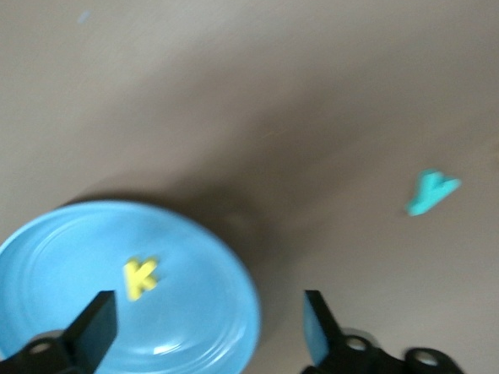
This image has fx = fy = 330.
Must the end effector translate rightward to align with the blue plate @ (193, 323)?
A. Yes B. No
B
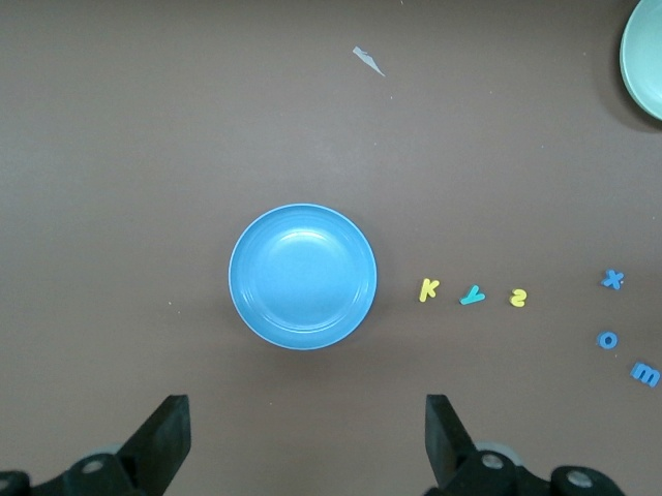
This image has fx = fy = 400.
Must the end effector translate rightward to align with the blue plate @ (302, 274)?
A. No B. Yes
A
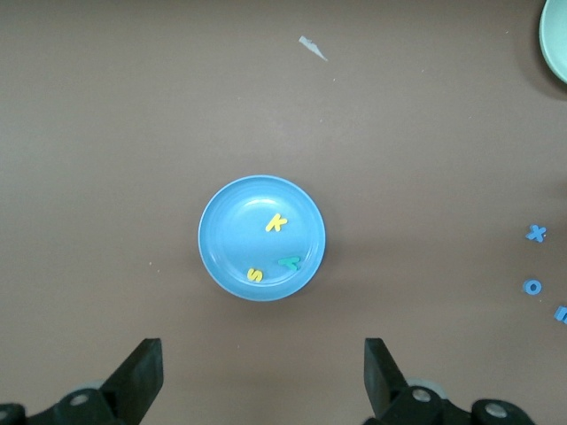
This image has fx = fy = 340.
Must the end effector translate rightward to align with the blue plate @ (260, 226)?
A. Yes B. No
B
